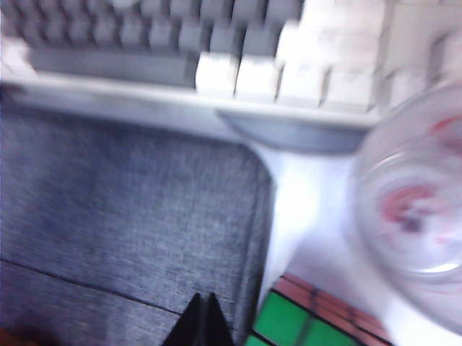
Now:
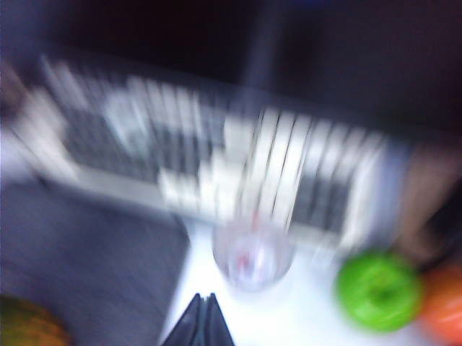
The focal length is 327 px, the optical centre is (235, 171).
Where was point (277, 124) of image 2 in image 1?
out of view
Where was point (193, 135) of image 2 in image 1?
out of view
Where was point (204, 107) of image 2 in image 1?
out of view
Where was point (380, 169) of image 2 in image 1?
out of view
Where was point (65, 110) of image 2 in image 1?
out of view
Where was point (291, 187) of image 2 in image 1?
out of view
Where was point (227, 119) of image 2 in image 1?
out of view
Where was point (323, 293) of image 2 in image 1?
out of view
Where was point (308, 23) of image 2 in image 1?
out of view
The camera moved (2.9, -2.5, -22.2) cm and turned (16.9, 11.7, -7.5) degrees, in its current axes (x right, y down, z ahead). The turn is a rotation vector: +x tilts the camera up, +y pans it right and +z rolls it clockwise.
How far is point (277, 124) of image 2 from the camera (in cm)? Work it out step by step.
In image 1: out of view, so can't triangulate
Estimated depth ≈ 40.8 cm
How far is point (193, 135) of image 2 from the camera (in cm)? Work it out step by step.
In image 1: out of view, so can't triangulate
Estimated depth ≈ 41.4 cm
